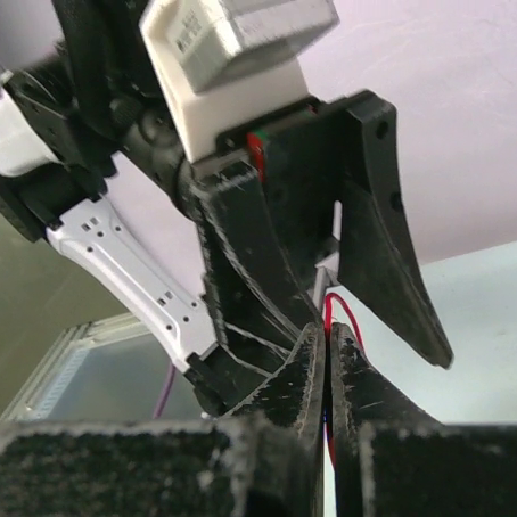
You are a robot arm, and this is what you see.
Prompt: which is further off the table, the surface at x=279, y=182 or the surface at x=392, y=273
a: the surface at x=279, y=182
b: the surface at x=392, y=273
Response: a

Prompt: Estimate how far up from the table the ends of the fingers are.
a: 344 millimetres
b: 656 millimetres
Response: a

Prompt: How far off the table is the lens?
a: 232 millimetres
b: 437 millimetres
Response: b

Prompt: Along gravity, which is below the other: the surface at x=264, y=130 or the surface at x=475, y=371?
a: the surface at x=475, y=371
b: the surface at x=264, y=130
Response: a

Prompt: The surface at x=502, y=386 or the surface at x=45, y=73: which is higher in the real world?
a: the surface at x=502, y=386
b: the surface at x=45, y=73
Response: b

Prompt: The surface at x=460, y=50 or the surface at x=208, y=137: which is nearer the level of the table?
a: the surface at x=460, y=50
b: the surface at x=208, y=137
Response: a

